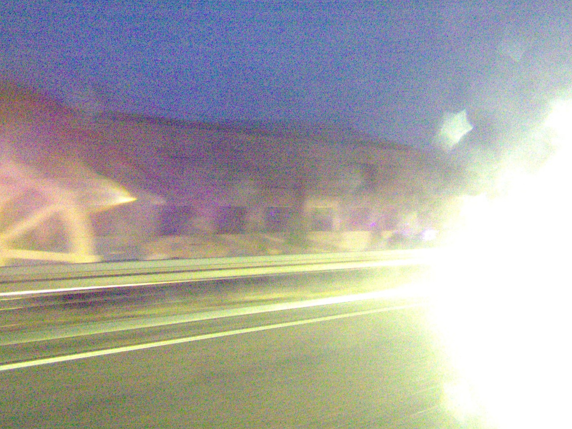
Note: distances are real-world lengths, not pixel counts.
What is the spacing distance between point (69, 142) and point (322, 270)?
30215mm

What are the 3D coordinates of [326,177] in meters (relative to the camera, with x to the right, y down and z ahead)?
(4.47, -3.84, 40.30)

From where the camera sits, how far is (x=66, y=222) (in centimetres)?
3041

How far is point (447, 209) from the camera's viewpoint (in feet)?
156

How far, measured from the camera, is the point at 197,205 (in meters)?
34.7

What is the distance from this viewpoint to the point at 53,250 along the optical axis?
30.1 m

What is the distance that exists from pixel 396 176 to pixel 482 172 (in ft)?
73.1

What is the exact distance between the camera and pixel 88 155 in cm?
3086

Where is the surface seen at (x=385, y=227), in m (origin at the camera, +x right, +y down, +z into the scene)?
(11.96, 1.47, 44.07)

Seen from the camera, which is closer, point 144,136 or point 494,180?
point 144,136

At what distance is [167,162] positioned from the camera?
33.5m

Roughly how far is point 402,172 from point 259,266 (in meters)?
41.8

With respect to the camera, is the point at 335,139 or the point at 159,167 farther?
the point at 335,139

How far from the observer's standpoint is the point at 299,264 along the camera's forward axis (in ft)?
21.5

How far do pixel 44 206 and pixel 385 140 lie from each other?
3489 centimetres

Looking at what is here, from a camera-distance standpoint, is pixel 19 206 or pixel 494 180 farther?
pixel 494 180

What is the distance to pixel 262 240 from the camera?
37.5m

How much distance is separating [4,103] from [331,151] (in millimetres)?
28803

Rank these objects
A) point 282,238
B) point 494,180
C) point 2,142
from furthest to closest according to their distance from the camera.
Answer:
point 494,180, point 282,238, point 2,142

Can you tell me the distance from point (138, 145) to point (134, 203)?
4.83 metres

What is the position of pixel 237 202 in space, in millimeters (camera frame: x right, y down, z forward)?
(-4654, -1171, 36261)

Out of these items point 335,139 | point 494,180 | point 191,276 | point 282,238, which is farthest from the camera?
point 494,180

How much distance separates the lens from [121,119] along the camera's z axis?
1248 inches
